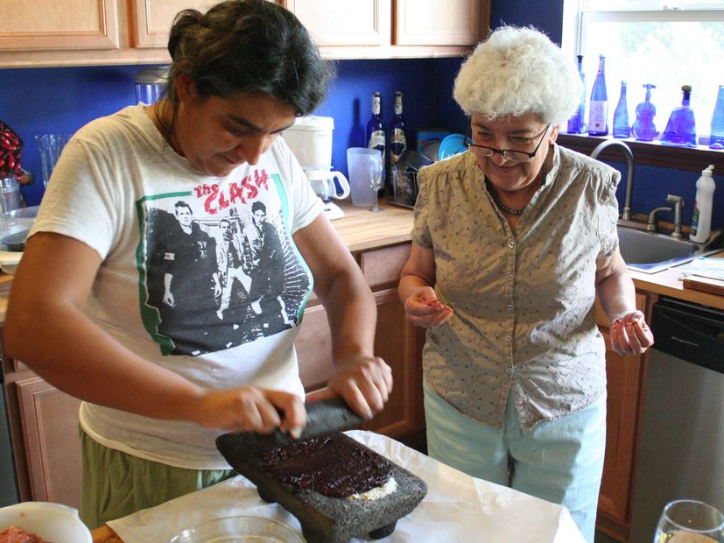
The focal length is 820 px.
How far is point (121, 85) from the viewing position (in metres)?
2.63

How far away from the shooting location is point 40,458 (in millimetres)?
2067

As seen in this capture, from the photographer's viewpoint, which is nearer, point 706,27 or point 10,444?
point 10,444

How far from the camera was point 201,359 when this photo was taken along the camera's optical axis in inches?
48.1

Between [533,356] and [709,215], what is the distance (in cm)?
121

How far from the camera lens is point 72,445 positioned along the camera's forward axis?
83.2 inches

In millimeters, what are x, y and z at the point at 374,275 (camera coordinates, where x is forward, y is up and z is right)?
(2621, -13, 39)

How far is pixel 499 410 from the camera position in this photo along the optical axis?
1.63m

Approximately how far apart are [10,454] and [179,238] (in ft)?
3.60

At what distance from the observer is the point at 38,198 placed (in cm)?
255

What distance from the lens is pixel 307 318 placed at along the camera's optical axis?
2.53m

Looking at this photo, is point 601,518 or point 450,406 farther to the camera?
point 601,518

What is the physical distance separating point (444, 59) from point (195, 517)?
2659 millimetres

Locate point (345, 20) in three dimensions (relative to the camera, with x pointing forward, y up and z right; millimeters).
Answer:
(2710, 831, -55)

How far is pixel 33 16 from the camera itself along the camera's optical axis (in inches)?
81.3

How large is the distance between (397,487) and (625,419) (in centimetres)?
144

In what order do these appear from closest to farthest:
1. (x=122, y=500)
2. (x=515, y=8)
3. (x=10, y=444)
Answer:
(x=122, y=500)
(x=10, y=444)
(x=515, y=8)

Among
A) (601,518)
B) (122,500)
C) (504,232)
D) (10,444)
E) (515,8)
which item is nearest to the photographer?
(122,500)

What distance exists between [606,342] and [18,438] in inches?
63.1

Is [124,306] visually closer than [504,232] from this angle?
Yes

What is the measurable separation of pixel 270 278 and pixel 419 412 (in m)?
1.76

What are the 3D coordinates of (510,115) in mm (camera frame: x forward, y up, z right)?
(1540, 295, 281)

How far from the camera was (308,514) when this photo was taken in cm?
105
